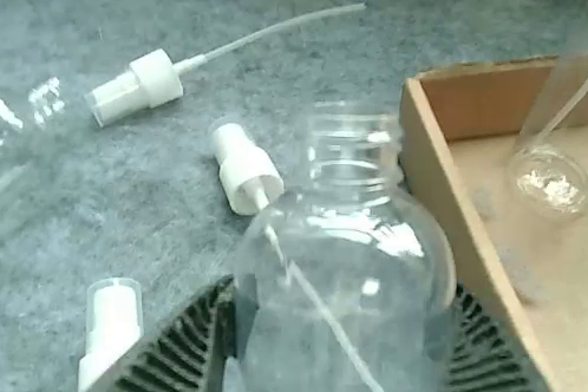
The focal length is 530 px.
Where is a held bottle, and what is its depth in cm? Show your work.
Position in the image: (338, 243)
Edges: (234, 283), (455, 283)
Apparent size = 455 - 234 = 221 px
True size ≈ 4.8 cm
Depth = focal length * true size / apparent size = 530 * 4.8 / 221 = 11.5 cm
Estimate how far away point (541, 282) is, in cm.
20.8
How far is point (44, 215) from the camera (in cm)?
22.0
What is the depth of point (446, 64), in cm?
28.8
